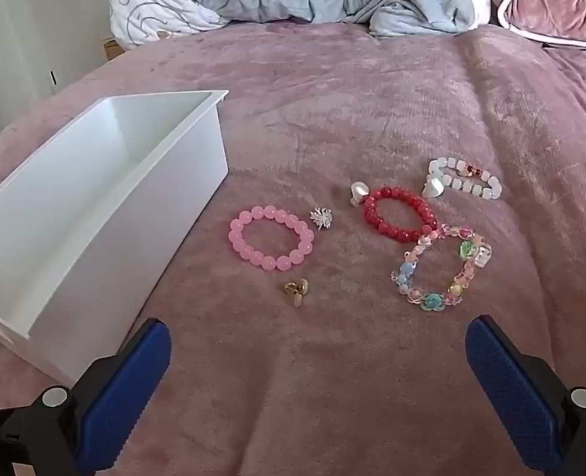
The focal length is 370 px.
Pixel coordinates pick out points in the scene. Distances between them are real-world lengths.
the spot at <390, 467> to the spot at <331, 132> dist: 37 centimeters
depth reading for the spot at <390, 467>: 17 centimeters
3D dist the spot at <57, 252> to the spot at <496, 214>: 44 centimeters
